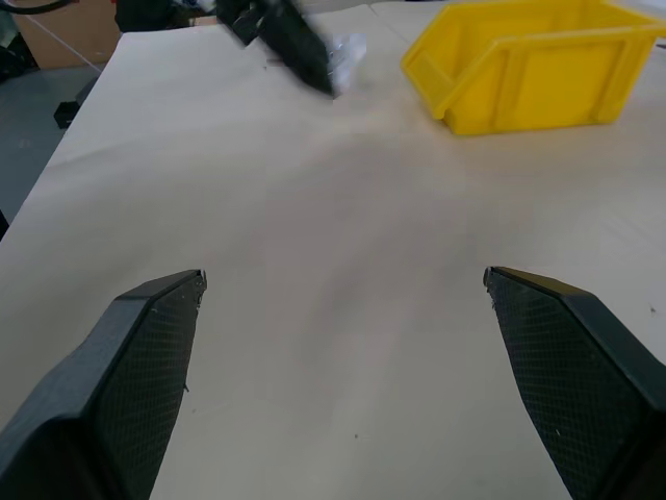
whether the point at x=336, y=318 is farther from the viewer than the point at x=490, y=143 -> No.
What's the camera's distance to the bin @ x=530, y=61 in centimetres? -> 31.0 cm.
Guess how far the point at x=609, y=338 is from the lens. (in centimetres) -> 6.5 cm.
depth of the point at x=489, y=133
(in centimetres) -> 35.1 cm.
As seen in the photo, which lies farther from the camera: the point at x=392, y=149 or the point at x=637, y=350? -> The point at x=392, y=149.
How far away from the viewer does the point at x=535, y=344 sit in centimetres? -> 8.0 cm.
